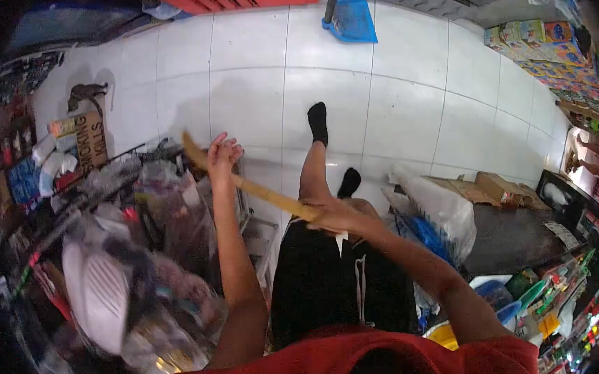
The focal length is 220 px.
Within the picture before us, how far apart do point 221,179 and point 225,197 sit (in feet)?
0.120

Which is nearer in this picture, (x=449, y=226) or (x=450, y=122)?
(x=449, y=226)

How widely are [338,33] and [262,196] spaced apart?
773 mm

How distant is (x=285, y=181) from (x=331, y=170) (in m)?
0.255

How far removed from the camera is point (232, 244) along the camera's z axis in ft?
1.245

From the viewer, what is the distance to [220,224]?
38.4 cm

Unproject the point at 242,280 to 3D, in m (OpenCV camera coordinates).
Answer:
(-0.106, 0.171, 0.359)

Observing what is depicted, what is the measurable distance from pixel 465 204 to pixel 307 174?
0.528 metres

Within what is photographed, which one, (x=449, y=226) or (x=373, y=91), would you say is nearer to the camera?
(x=449, y=226)

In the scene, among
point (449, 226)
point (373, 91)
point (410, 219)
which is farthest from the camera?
point (373, 91)

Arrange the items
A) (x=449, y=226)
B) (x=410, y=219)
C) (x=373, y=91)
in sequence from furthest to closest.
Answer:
(x=373, y=91), (x=410, y=219), (x=449, y=226)

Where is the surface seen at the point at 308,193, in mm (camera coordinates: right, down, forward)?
(27, 19, 682)

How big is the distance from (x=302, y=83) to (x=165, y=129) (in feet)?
2.699

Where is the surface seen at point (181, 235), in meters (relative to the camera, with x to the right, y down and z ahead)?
(-0.284, 0.118, 0.453)

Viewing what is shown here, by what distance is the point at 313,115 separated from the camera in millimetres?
962

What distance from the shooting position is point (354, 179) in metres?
1.085

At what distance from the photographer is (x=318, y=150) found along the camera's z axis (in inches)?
33.19

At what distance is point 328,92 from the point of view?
89.2 centimetres

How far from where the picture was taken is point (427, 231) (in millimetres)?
546

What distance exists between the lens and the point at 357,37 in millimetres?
770

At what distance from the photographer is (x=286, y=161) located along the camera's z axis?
1.095m

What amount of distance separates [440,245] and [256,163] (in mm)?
957
